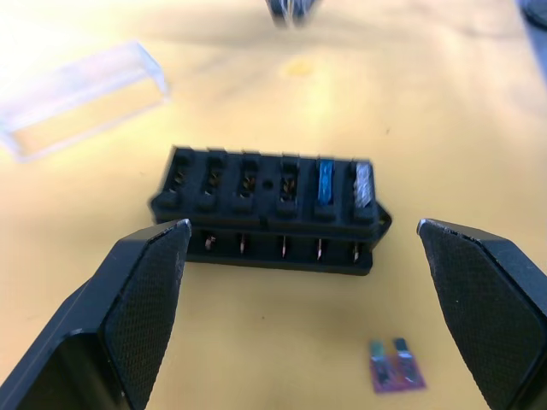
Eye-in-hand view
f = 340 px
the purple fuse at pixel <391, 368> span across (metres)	0.017
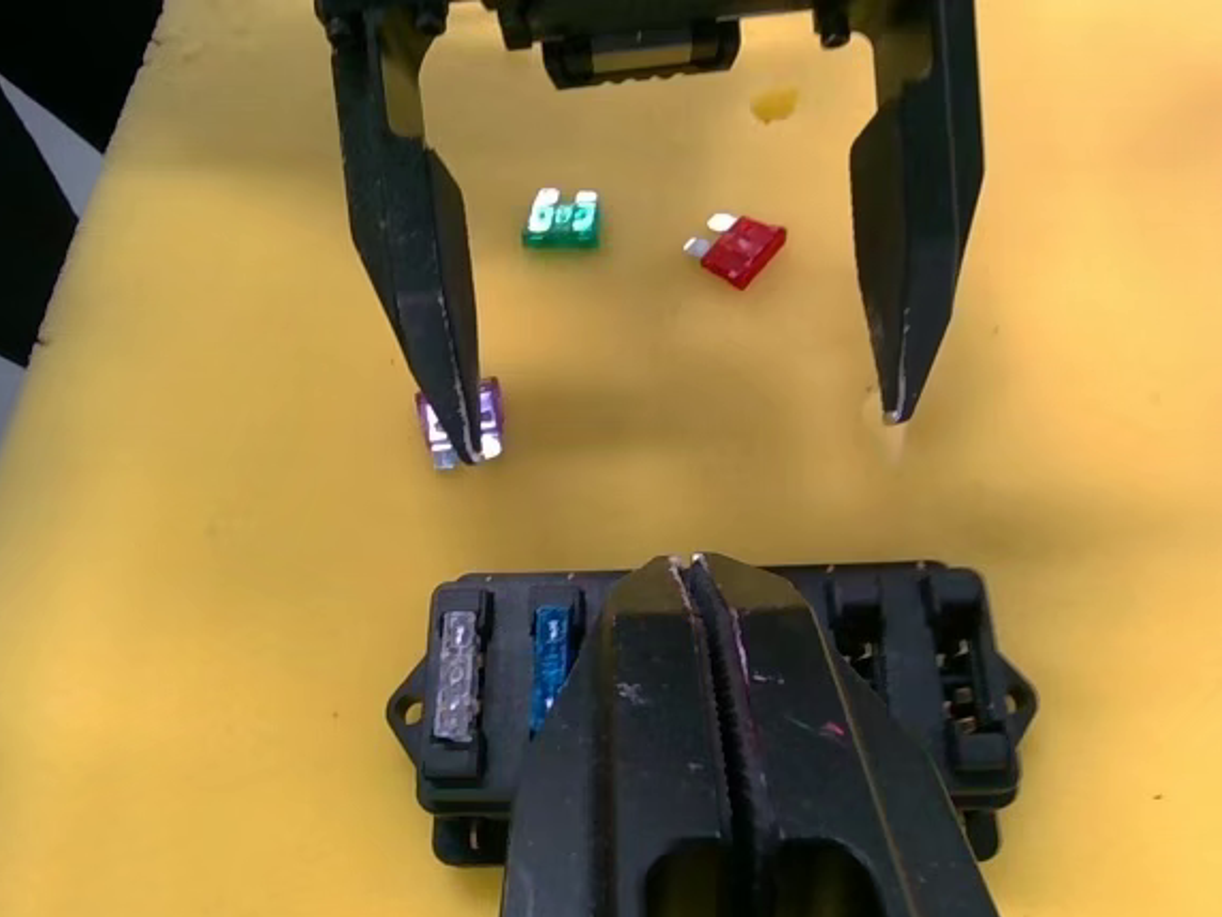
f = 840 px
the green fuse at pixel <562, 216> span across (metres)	0.018
